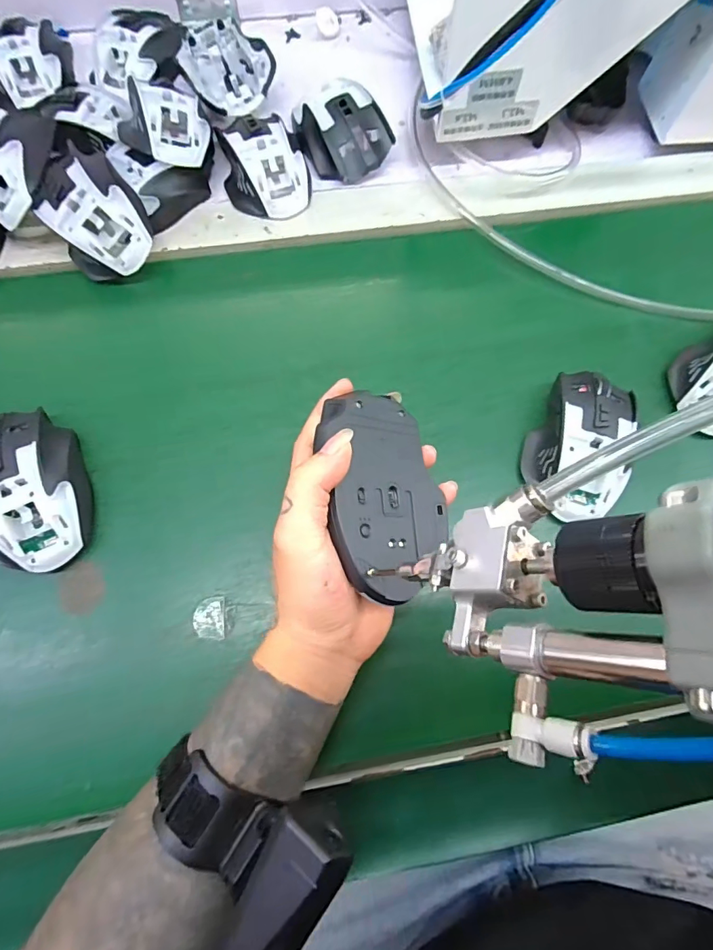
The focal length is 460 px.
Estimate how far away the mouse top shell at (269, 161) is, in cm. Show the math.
Edge pixels: (271, 115), (271, 220)
Actual span ≈ 9.1 cm
Apparent span = 220 - 115 = 105 px
Distance from the camera = focal length × actual span / apparent span = 460 × 9.1 / 105 = 39.9 cm
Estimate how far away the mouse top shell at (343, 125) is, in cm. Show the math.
Edge pixels: (316, 92), (367, 175)
Actual span ≈ 8.7 cm
Apparent span = √((367 - 316)² + (175 - 92)²) = 97 px
Distance from the camera = focal length × actual span / apparent span = 460 × 8.7 / 97 = 41.3 cm
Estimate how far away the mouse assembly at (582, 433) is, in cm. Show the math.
Edge pixels: (580, 371), (579, 521)
Actual span ≈ 11.0 cm
Apparent span = √((580 - 579)² + (521 - 371)²) = 150 px
Distance from the camera = focal length × actual span / apparent span = 460 × 11.0 / 150 = 33.7 cm
